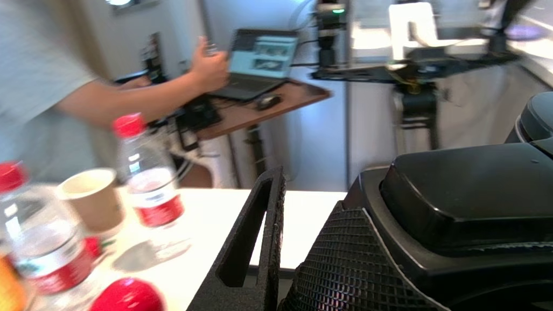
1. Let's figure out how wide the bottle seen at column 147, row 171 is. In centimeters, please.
~6.4 cm
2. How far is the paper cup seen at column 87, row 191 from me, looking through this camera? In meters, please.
~0.547 m
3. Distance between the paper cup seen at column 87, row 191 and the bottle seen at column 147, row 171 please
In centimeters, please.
~16.8 cm
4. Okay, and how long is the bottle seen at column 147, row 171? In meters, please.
~0.214 m
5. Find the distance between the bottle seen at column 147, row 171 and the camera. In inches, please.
~17.9 in
